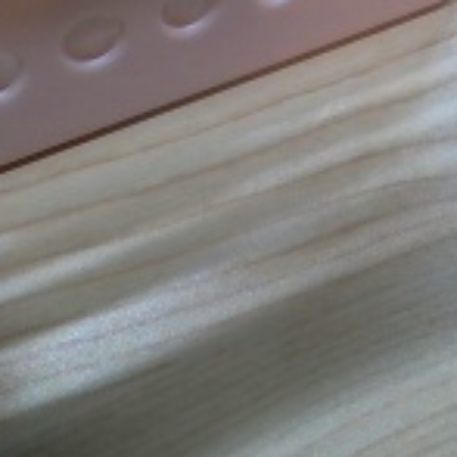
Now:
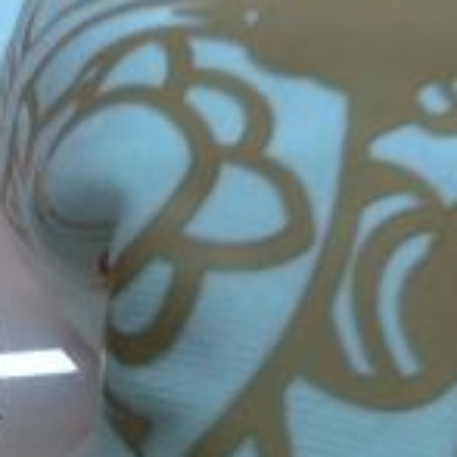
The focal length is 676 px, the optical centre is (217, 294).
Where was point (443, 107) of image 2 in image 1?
out of view
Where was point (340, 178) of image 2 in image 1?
out of view
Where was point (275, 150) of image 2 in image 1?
out of view
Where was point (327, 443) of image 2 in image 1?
out of view
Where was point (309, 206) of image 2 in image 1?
out of view
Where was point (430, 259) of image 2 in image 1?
out of view
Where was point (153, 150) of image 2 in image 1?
out of view
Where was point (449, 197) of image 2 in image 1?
out of view
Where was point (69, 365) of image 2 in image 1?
out of view
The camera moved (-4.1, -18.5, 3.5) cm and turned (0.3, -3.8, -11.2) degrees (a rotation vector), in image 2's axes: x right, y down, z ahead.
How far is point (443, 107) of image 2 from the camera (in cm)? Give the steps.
Match in image 1: out of view, so can't triangulate
Depth by eye: about 6.1 cm
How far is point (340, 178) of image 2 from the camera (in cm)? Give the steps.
Match in image 1: out of view, so can't triangulate
Depth by eye: about 5.4 cm
